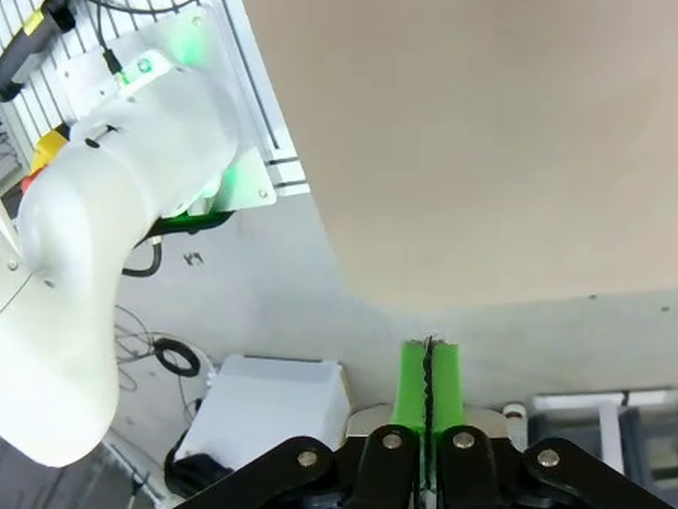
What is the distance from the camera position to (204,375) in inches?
84.67

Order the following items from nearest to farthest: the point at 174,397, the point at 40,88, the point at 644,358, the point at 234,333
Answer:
the point at 40,88, the point at 644,358, the point at 234,333, the point at 174,397

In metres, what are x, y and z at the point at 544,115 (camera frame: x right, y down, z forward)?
(0.142, -0.097, 0.356)

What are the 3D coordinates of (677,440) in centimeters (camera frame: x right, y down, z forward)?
(116.0, 66.7, 158.3)

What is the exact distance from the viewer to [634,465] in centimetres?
153.0

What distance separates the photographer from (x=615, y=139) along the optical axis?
35.0 cm

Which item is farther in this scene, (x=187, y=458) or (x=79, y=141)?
(x=187, y=458)

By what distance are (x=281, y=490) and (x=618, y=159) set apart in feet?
1.170

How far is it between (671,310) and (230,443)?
1.441 m

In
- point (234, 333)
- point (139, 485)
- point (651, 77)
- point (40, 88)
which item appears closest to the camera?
point (651, 77)

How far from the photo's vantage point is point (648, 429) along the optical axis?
161.2cm

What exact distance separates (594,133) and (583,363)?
144.9cm

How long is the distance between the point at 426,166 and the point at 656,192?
0.178 m

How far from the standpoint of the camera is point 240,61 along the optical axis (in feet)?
1.816

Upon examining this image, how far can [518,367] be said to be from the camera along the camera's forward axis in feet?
5.512

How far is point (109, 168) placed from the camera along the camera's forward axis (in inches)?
17.11

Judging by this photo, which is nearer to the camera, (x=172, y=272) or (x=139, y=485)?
(x=172, y=272)

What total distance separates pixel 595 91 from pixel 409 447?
32.0 centimetres

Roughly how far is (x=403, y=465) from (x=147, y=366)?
2.332 metres

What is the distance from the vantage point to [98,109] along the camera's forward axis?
1.664 feet

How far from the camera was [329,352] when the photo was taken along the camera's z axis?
1.867 m

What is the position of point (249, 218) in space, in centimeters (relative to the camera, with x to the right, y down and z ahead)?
(-26.5, -10.5, 160.9)

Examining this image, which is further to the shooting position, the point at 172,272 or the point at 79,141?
the point at 172,272
